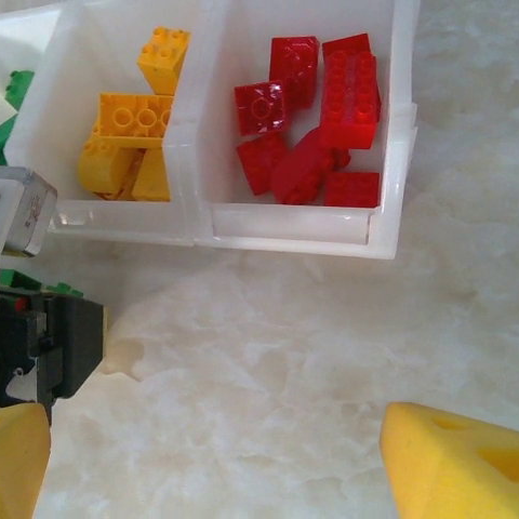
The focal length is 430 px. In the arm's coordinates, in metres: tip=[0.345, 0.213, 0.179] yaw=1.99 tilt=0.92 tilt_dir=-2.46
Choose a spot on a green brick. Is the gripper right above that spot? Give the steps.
Green brick: pixel (16, 89)
Going straight down, the gripper lands at: (311, 444)
Offset right in the picture ≈ -0.231 m
Offset up in the picture ≈ 0.304 m
Picture right, in the arm's axes = (cos(yaw), sin(yaw)) = (cos(1.99), sin(1.99)) = (-0.407, 0.913)
Picture up, in the arm's axes = (-sin(yaw), cos(yaw)) = (-0.913, -0.407)
Move = offset right × picture right + offset up × picture up = -0.231 × (-0.407, 0.913) + 0.304 × (-0.913, -0.407) = (-0.184, -0.335) m
New position = tip + move = (0.345, 0.213) + (-0.184, -0.335) = (0.161, -0.122) m
Distance to move = √((-0.184)² + (-0.335)²) = 0.382 m
Lined up (within 0.02 m)? 0.382 ≥ 0.02, so no
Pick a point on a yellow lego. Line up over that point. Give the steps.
Yellow lego: pixel (161, 60)
Going straight down, the gripper lands at: (311, 444)
Offset right in the picture ≈ -0.063 m
Offset up in the picture ≈ 0.230 m
Picture right, in the arm's axes = (cos(yaw), sin(yaw)) = (cos(1.99), sin(1.99)) = (-0.407, 0.913)
Picture up, in the arm's axes = (-sin(yaw), cos(yaw)) = (-0.913, -0.407)
Move = offset right × picture right + offset up × picture up = -0.063 × (-0.407, 0.913) + 0.230 × (-0.913, -0.407) = (-0.184, -0.151) m
New position = tip + move = (0.345, 0.213) + (-0.184, -0.151) = (0.161, 0.062) m
Distance to move = √((-0.184)² + (-0.151)²) = 0.238 m
Lined up already (within 0.02 m)? 0.238 ≥ 0.02, so no
